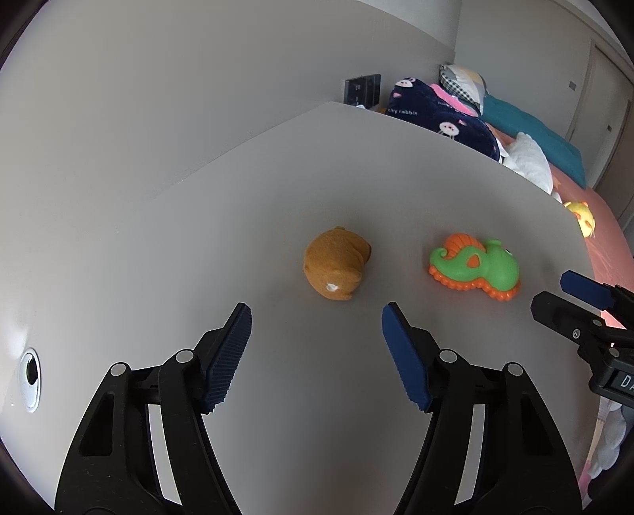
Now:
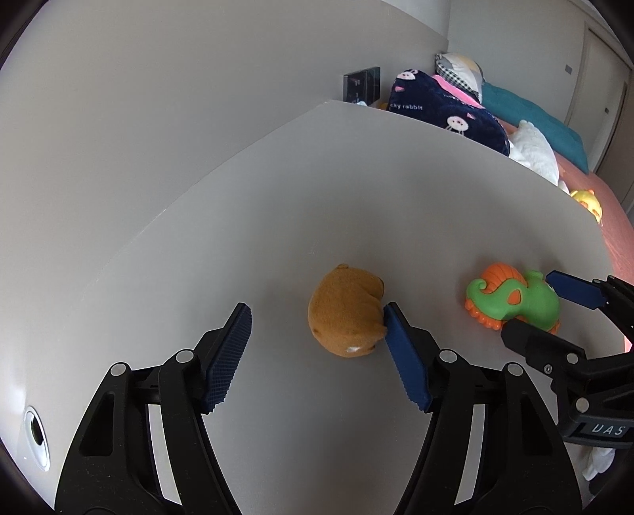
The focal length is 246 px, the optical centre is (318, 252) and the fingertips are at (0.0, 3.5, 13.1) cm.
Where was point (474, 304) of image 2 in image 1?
[437, 269]
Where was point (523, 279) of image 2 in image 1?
[481, 246]
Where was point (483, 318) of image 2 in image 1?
[446, 280]
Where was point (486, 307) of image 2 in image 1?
[448, 271]
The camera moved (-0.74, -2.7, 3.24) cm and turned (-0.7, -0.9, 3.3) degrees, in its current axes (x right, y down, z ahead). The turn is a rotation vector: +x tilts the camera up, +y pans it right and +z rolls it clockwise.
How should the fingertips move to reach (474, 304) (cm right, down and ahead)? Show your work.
Match in image 1: (437, 269)
Lens distortion: too large to triangulate
Depth: about 11.7 cm
Right of the camera: about 8.9 cm
Down from the camera: about 3.0 cm
Offset = (right, down, depth) - fingertips = (8.9, 3.0, 11.7) - (0.0, 3.5, 13.1) = (8.9, -0.5, -1.4) cm
Between the fingers? no
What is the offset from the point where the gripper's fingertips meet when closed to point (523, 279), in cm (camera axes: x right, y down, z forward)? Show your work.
Match in image 1: (481, 246)
Lens distortion: too large to triangulate
Depth: about 11.2 cm
Right of the camera: about 12.7 cm
Down from the camera: about 1.7 cm
Offset = (right, down, depth) - fingertips = (12.7, 1.7, 11.2) - (0.0, 3.5, 13.1) = (12.7, -1.8, -1.9) cm
Between the fingers? no
